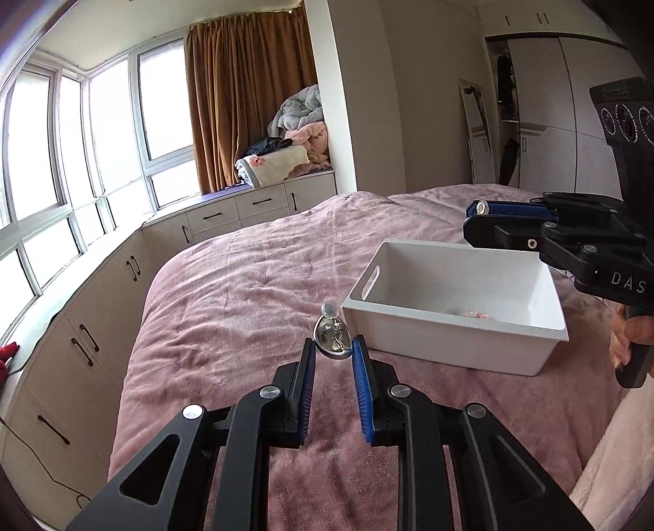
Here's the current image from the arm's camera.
distance from camera to the white bin at x=450, y=339 (mm) ... 279
farther from lens, the pink bedspread at x=245, y=294 or the point at x=308, y=320 ... pink bedspread at x=245, y=294
est. distance the pink bedspread at x=245, y=294 to the white bin at x=450, y=339 (mm) ... 398
farther from viewpoint the point at x=156, y=431 vs the point at x=423, y=266 ... point at x=423, y=266
depth reading for the point at x=198, y=157 (mm) ... 1672
range the point at x=425, y=181 to the point at x=433, y=115 (mm) ... 560
lens-to-point at x=425, y=181 distance (mm) ... 1739
depth at the point at x=433, y=115 (mm) ... 1504
